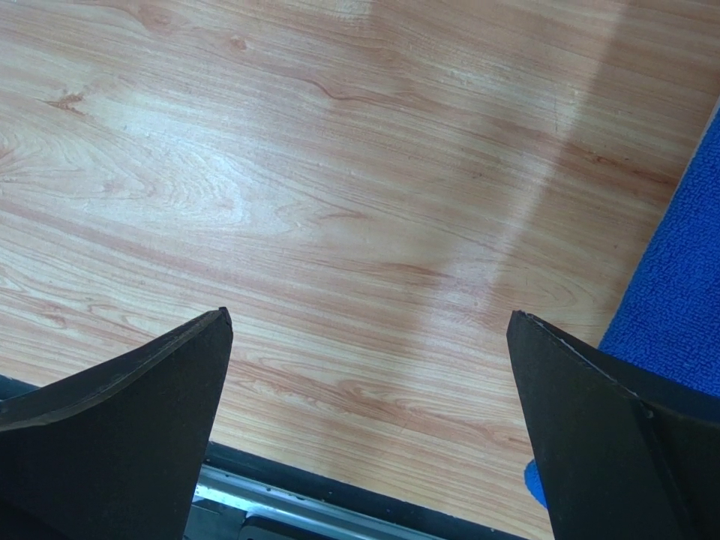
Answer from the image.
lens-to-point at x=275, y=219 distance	294 millimeters
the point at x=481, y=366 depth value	304 millimeters
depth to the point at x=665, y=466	69 millimeters
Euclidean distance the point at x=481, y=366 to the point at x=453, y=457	71 millimeters
